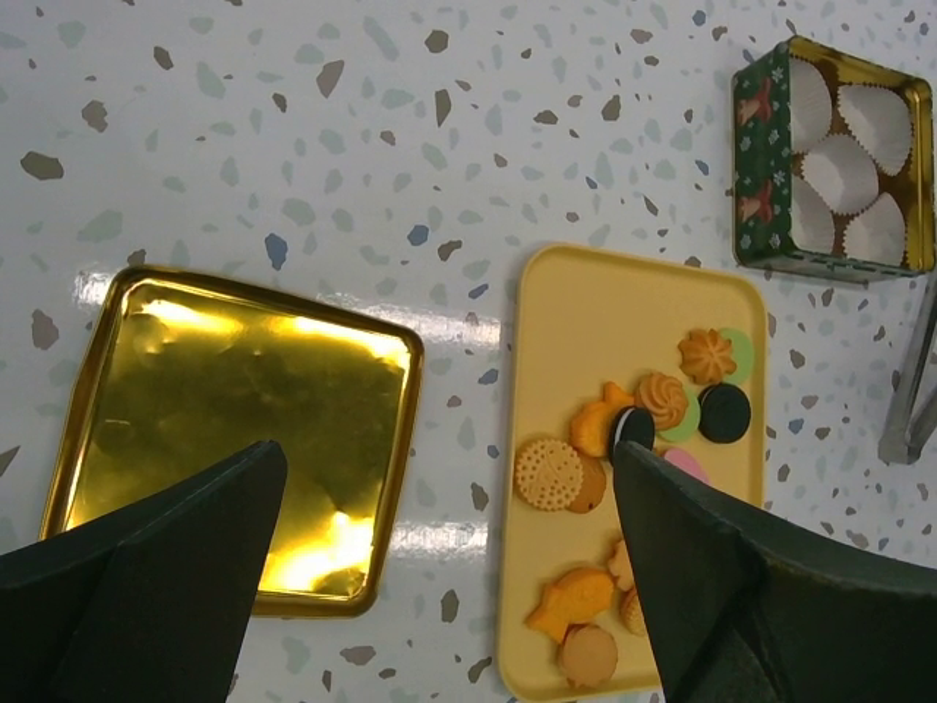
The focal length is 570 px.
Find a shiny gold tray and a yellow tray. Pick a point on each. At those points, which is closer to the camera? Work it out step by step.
Shiny gold tray: pixel (202, 366), depth ≈ 31.8 cm
Yellow tray: pixel (603, 318), depth ≈ 41.4 cm
Compare the depths: 31.8 < 41.4
Answer: shiny gold tray
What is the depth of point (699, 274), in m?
0.440
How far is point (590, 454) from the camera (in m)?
0.385
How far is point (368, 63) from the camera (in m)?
0.364
